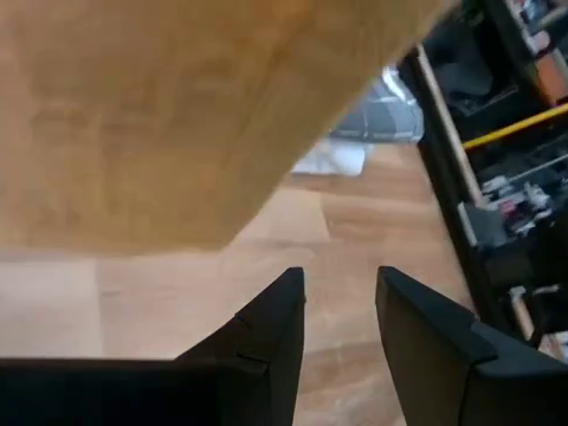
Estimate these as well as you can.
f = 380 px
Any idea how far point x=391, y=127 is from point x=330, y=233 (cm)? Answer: 8.5 centimetres
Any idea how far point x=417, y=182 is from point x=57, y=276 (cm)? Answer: 33.7 centimetres
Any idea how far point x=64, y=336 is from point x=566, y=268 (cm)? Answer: 39.8 centimetres
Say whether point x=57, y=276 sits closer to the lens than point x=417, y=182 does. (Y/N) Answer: Y
